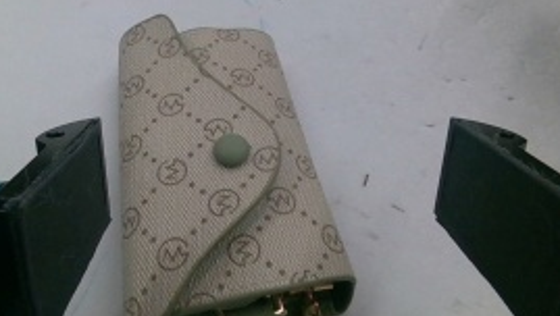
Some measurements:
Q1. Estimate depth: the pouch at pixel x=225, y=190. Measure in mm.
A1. around 107 mm

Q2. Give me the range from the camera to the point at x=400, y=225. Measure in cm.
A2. around 15.6 cm

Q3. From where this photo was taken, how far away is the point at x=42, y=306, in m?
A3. around 0.071 m

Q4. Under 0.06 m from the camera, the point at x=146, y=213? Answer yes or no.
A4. no

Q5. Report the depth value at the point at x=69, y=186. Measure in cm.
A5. around 8.0 cm

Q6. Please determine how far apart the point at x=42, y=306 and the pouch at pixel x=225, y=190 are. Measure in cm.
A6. around 4.8 cm

